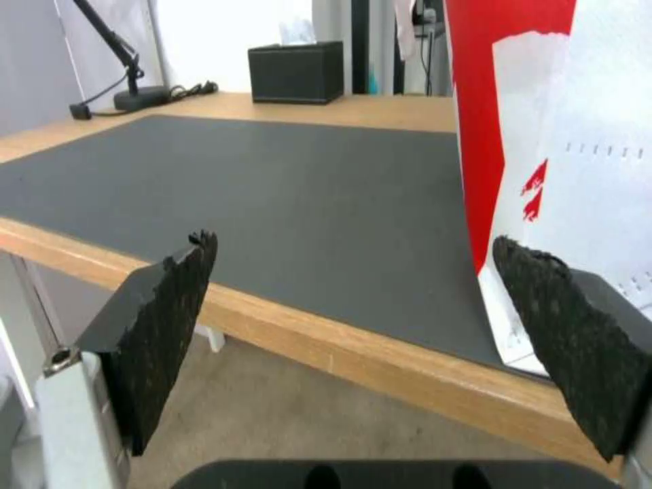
camera range to the spot at (203, 65) (centimeters)	101.3
the spot at (468, 320) depth (from camera) (centimeters)	24.9
farther target (the spot at (126, 24), the spot at (215, 422))	spot at (215, 422)
line length the spot at (215, 422) to the spot at (126, 24) (centimeters)	102.3
the spot at (118, 352) camera distance (centimeters)	7.3
the spot at (458, 451) depth value (centimeters)	100.2
depth of the spot at (97, 147) (centimeters)	62.9
Euclidean the spot at (203, 65)–the spot at (97, 147) (centimeters)	47.7
